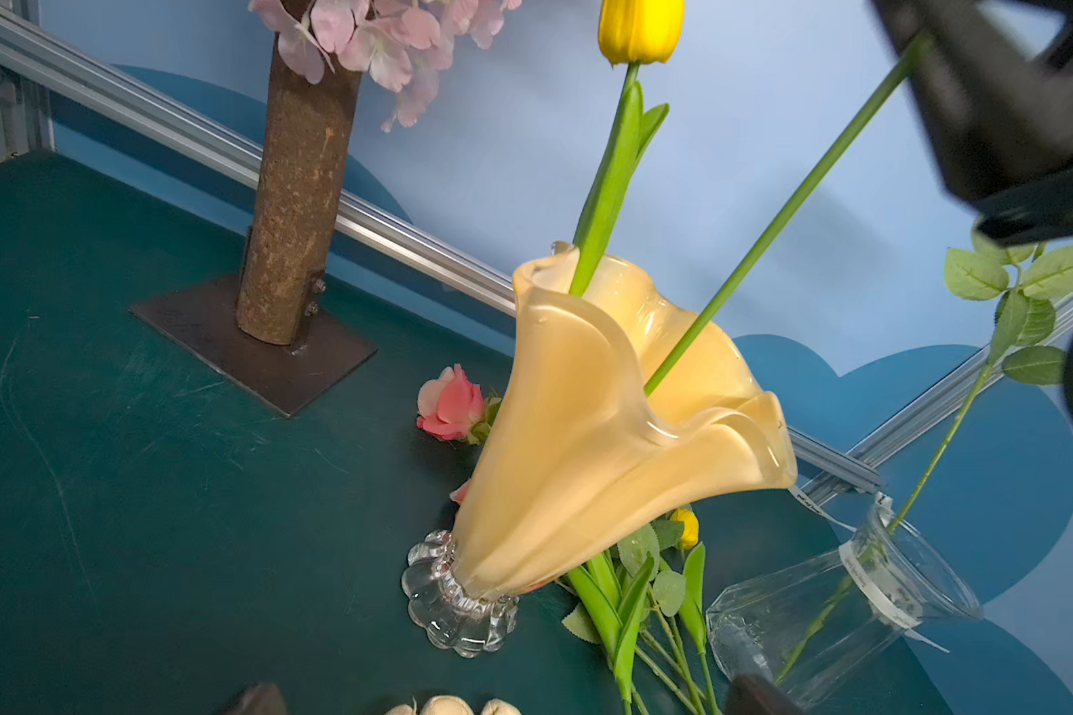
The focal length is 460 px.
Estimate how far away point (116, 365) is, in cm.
30.1
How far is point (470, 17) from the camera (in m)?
0.261
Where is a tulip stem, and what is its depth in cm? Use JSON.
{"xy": [915, 49], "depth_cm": 14.4}
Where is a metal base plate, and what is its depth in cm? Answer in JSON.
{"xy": [282, 374], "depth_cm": 36.2}
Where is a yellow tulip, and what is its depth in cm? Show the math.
Position in the image: (639, 27)
Endpoints: (599, 25), (681, 25)
Apparent size = 681 - 599 = 82 px
Real size ≈ 3.3 cm
Distance from the camera = focal length * real size / apparent size = 460 * 3.3 / 82 = 18.5 cm
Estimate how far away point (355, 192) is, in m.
0.486
